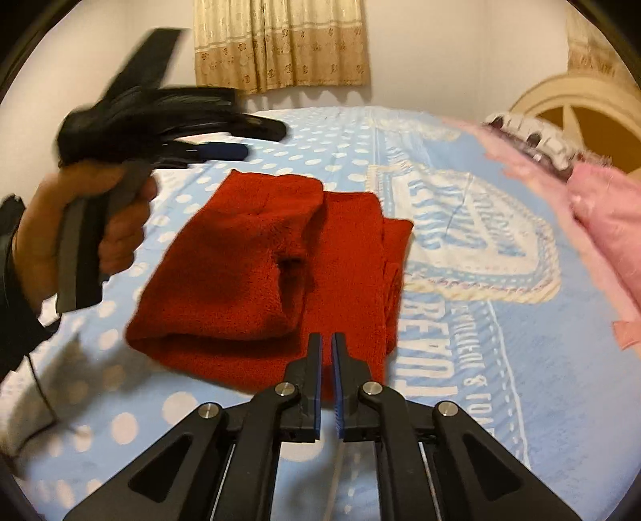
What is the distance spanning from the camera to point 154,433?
0.116 metres

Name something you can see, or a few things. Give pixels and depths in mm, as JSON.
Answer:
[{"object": "blue polka-dot bedspread", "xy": [501, 361], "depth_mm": 149}, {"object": "red fleece garment", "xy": [261, 277], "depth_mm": 161}]

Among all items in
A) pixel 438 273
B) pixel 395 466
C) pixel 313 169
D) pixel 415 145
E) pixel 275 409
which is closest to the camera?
pixel 395 466

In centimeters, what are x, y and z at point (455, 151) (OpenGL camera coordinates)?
(33.8, 31.9, -50.4)

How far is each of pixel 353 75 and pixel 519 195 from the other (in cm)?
176.3

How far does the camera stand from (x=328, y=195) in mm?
300

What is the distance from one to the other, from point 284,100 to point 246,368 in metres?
2.216

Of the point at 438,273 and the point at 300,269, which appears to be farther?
the point at 438,273

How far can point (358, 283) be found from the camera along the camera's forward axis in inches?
7.55

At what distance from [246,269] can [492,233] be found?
1.012 feet

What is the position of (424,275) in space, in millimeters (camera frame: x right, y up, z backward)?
(102, 1, -233)

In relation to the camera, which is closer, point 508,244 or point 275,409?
point 275,409

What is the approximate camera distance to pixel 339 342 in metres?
0.112

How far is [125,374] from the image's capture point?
14.9 centimetres

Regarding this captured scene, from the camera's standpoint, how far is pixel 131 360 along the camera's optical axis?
0.160 m

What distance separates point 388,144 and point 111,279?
0.606 m

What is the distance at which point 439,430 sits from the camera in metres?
0.057

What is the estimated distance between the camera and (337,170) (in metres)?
0.405
